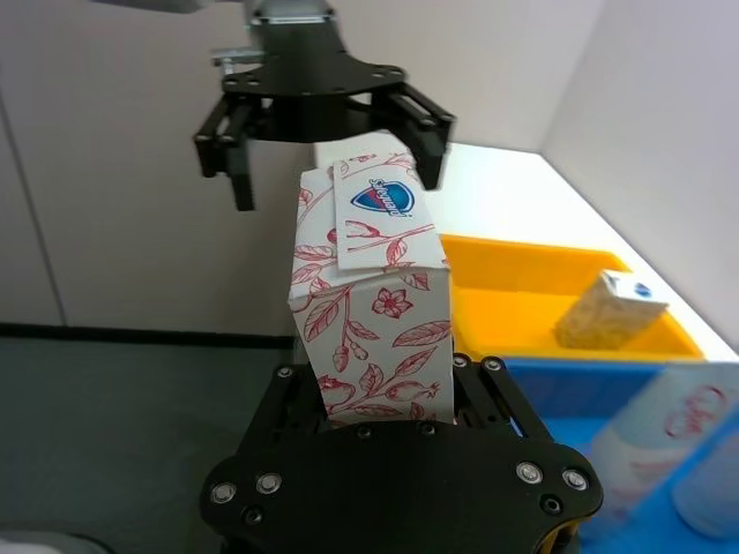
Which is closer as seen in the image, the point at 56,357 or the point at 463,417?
the point at 463,417

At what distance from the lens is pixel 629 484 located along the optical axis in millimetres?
296

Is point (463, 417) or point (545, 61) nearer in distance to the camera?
point (463, 417)

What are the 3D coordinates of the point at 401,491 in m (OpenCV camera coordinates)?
(0.007, 0.049, 0.102)

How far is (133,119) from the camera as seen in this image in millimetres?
793

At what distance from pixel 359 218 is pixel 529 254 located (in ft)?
1.653

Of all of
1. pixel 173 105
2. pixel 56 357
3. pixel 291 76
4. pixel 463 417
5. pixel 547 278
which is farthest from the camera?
pixel 56 357

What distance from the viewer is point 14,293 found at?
39.96 inches

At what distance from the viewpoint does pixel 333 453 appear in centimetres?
11.3

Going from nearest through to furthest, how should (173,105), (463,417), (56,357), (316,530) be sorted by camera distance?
(316,530), (463,417), (173,105), (56,357)

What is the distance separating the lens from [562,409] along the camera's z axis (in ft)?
1.412

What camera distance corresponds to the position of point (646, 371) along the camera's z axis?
1.356 ft

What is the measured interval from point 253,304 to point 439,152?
0.974m

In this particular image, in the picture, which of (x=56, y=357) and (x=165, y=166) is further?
(x=56, y=357)

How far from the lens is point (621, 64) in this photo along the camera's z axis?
2.527 feet

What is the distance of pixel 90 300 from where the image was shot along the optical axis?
1049 mm

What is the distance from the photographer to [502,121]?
3.143ft

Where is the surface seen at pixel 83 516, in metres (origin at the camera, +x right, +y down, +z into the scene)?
(-0.535, 0.450, 0.836)

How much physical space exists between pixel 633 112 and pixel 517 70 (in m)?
0.252

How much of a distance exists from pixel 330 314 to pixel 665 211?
2.373ft

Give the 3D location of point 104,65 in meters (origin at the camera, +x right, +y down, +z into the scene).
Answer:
(-0.435, -0.343, 0.732)

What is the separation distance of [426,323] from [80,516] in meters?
1.010

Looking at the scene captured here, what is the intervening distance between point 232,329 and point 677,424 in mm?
1042
